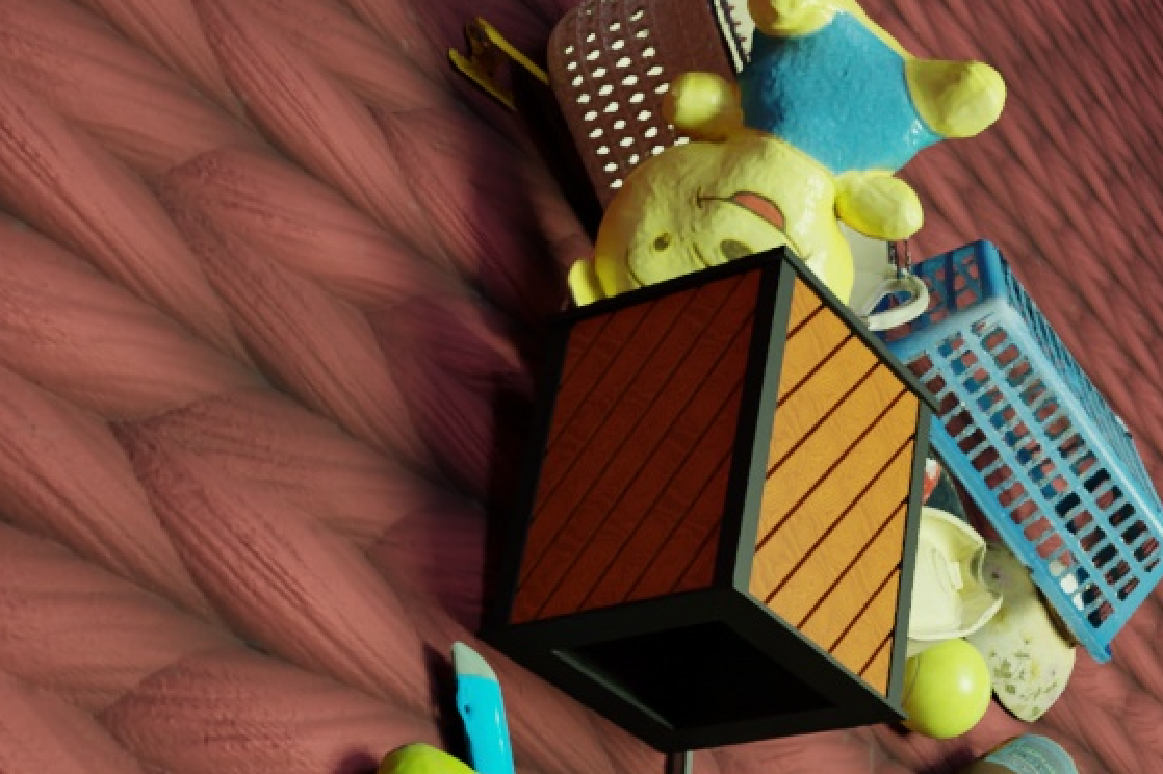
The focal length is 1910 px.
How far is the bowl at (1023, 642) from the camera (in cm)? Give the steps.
Edges: (985, 552), (1068, 685)
Physical size ≈ 11.5 cm
Size in pixels = √((1068 - 985)² + (685 - 552)²) = 157 px
Depth = focal length × physical size / size in pixels = 1910 × 11.5 / 157 = 139.9 cm
